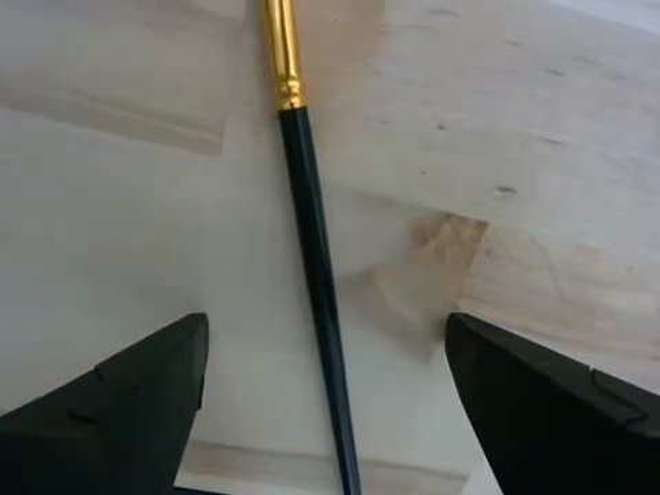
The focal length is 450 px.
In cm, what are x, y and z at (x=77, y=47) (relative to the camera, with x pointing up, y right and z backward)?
(4.0, -5.0, -8.3)

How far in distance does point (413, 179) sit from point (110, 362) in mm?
71

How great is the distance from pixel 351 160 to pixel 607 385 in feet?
0.20

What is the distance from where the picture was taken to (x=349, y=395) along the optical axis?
4.84 inches

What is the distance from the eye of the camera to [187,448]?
12.6 centimetres

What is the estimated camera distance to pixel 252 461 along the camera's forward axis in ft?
0.42

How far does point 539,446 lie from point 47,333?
0.368 ft

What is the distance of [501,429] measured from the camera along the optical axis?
0.09 m

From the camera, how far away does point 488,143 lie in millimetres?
99

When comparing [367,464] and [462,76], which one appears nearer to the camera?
[462,76]

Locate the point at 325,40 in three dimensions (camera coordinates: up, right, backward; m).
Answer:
(0.041, -0.001, -0.088)

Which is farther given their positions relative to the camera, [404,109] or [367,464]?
[367,464]

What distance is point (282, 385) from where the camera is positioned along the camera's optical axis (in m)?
0.12

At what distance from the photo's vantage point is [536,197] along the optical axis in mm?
105

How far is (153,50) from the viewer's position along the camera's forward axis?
8.5 centimetres

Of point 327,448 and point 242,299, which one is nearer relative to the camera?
point 242,299

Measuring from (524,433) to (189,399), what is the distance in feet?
0.21

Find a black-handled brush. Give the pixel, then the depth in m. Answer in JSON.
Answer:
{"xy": [312, 261], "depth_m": 0.104}
